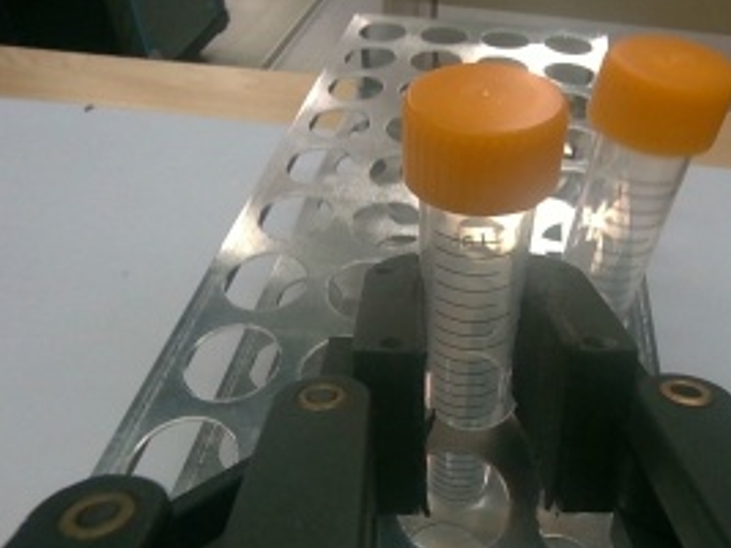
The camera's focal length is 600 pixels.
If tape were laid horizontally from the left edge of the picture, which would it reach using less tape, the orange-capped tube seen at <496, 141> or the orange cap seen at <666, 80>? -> The orange-capped tube
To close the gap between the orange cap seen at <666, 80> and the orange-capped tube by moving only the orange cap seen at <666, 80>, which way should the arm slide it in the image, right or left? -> Left
